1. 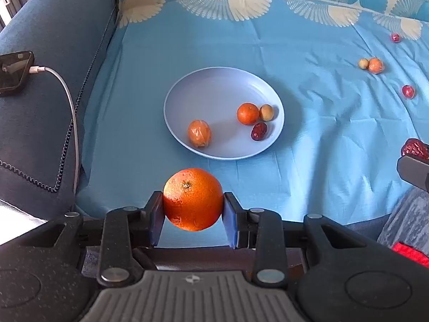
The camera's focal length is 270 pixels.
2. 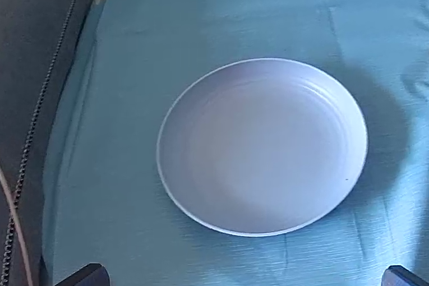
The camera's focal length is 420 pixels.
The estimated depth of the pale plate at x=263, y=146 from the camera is 400 mm.
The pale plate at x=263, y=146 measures 197 mm across.
